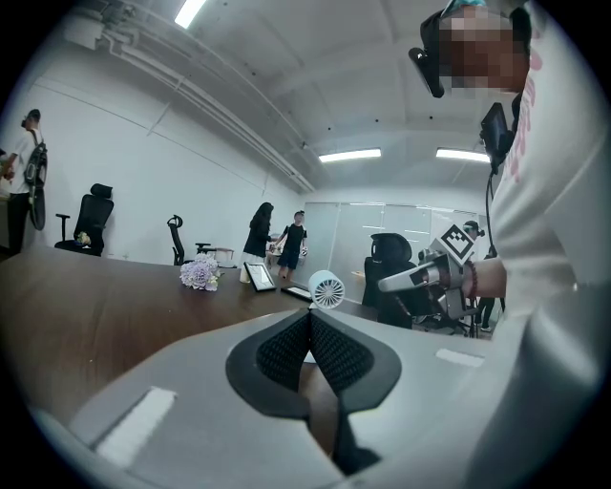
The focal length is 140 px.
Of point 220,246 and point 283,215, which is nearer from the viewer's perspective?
point 220,246

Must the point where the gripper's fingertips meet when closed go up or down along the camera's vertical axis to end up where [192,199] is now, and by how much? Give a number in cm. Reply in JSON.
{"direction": "up", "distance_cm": 74.3}

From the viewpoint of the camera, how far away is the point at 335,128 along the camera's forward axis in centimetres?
275.2

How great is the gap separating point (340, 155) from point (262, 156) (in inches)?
71.98

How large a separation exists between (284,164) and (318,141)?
1.117m

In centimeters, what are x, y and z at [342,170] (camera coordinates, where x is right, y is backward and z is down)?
(95.3, -374.5, -197.7)

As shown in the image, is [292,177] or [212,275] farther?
[292,177]

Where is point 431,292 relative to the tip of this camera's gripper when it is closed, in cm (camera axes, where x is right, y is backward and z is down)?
(21.5, -9.5, 4.0)

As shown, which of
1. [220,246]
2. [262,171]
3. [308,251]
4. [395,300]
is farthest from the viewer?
[308,251]

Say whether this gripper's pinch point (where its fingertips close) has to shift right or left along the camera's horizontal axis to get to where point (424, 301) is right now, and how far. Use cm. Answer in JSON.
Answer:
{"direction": "right", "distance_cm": 20.7}

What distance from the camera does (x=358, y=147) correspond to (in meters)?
3.005

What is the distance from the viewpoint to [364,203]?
337.8cm

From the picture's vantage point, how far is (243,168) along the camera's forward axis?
2695 millimetres

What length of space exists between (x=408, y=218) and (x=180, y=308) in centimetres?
366.2

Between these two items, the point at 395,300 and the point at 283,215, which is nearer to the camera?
the point at 395,300

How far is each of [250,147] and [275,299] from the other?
3.387 metres

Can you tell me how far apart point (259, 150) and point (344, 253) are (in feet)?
9.603

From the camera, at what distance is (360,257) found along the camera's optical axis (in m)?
3.167

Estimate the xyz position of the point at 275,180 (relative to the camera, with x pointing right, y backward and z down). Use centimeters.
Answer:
(-83.6, -349.5, -154.3)

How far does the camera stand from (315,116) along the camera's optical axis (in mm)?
2555

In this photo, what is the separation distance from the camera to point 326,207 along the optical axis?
387.7 centimetres

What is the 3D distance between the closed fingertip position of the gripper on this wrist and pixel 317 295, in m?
0.140

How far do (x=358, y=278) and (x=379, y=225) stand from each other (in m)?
1.292

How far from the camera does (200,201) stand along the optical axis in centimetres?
206.8

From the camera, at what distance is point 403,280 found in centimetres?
21.2

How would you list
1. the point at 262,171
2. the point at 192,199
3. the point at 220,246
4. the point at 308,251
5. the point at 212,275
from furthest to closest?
the point at 308,251 → the point at 262,171 → the point at 220,246 → the point at 192,199 → the point at 212,275

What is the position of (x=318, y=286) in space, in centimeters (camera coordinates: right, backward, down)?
(1.8, -24.1, 7.7)
